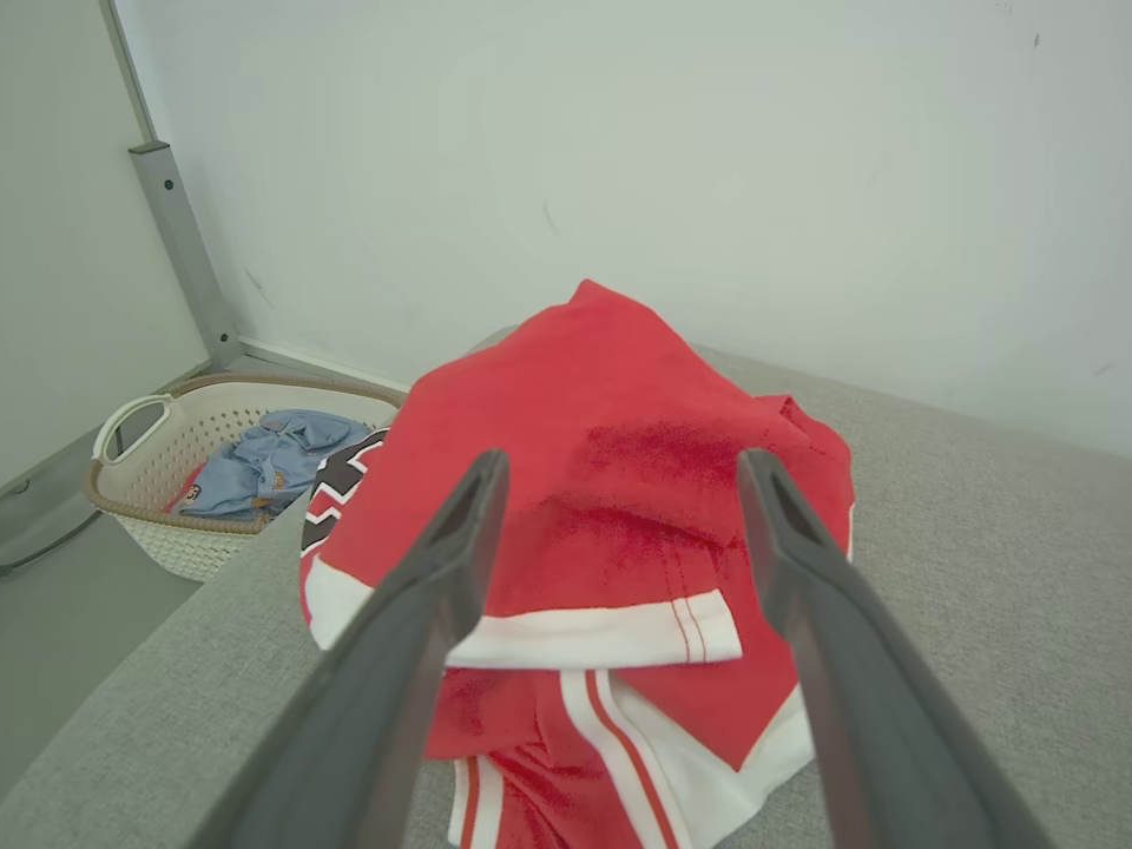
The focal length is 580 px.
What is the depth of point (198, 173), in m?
0.72
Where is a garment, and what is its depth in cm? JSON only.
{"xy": [594, 472], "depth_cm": 18.8}
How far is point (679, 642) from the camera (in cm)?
18.2
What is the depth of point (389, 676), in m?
0.07
